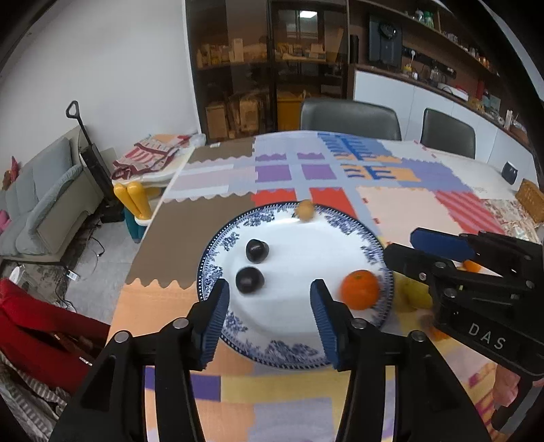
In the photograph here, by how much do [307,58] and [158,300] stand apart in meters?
1.239

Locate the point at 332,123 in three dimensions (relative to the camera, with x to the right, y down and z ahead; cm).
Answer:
(19.1, -32.6, 55.5)

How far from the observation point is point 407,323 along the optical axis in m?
0.171

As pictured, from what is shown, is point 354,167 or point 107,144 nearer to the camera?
point 354,167

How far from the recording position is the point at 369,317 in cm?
17.3

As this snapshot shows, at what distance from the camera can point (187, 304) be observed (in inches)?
7.96

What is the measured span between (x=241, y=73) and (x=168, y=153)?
630 millimetres

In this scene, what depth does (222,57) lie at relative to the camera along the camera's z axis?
832 mm

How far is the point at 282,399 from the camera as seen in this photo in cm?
13.4

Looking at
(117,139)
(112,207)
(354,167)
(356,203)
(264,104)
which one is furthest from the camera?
(112,207)

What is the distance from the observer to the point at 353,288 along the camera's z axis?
0.175 meters

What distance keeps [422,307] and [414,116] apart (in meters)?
1.261

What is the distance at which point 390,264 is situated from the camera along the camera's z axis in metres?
0.123

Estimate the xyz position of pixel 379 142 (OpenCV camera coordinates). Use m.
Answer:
(0.331, -0.269, 0.528)

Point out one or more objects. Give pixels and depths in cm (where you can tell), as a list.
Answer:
- wicker basket (530, 199)
- orange (360, 289): 17.2 cm
- small yellow fruit (305, 211): 27.4 cm
- blue-and-white plate (294, 323): 18.5 cm

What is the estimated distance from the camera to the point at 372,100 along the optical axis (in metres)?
0.848

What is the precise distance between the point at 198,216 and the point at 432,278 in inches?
11.89

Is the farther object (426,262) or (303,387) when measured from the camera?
(303,387)
